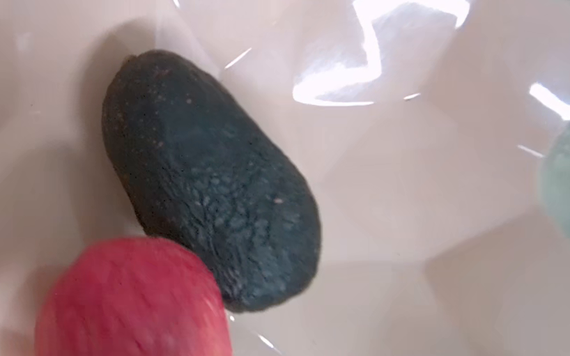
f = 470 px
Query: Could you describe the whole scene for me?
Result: A dark avocado with wrinkled skin lies on a shiny, pale-pink surface with faceted curves, like the inside of a bowl. A rounded red object, perhaps a fruit, sits at the lower left and is cut off by the frame, and a bit of something pale green shows at the right edge. Bright white reflections gleam on the glossy surface.
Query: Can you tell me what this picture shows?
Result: It shows a dark, bumpy avocado and a rounded red object on a glossy pale-pink surface, with part of a pale green object at the right edge.
Query: State how much farther from the camera point column 115, row 74 is than point column 1, row 322.
Result: Roughly 4.3 cm.
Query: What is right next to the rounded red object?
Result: A dark, bumpy avocado is right next to it.
Query: Checking: how far is the glossy pale-pink scalloped bowl seen at column 404, row 255 from my camera right now?
Result: Depth: 23.3 cm.
Query: Estimate how far from the lens the dark bumpy avocado seen at column 209, row 182 is.
Result: Looks like 13.6 cm.
